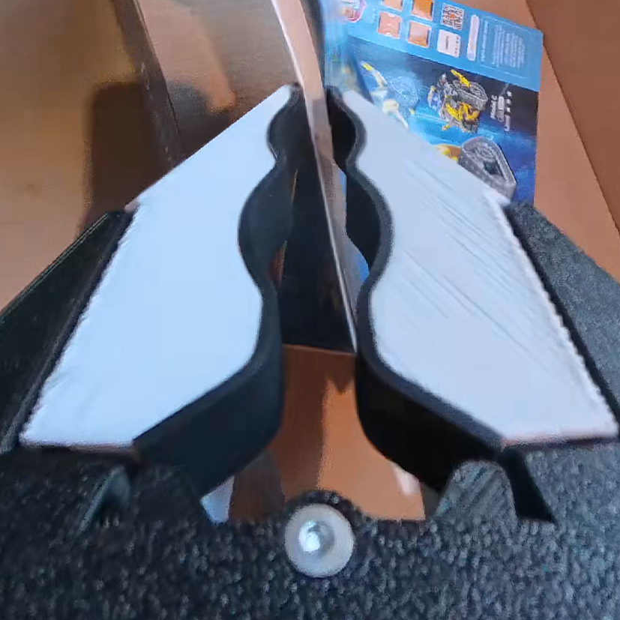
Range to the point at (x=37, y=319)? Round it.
about 8 centimeters
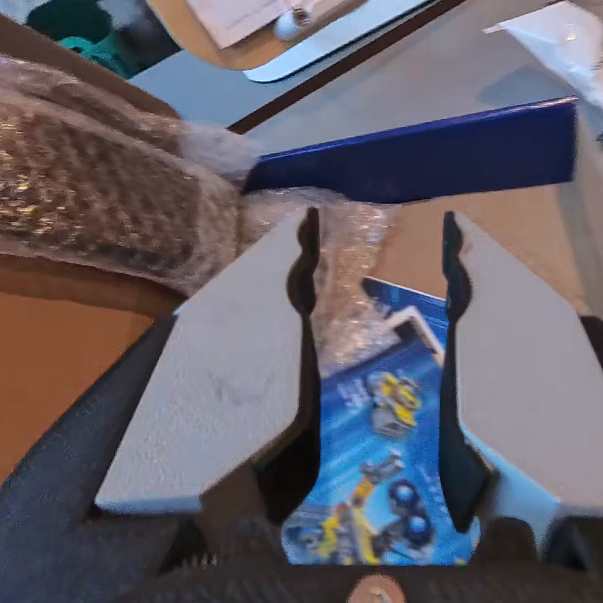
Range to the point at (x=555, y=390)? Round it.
about 7 centimeters
